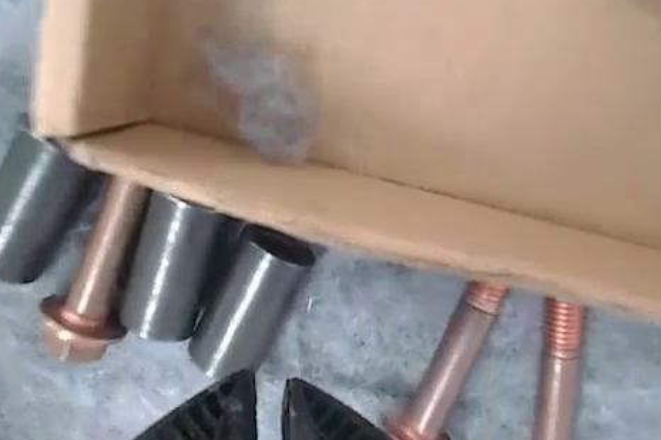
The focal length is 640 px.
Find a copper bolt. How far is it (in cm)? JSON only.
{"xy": [94, 284], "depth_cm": 15.5}
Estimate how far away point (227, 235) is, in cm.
15.8
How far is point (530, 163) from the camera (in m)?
0.15
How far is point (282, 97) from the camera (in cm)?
14.6
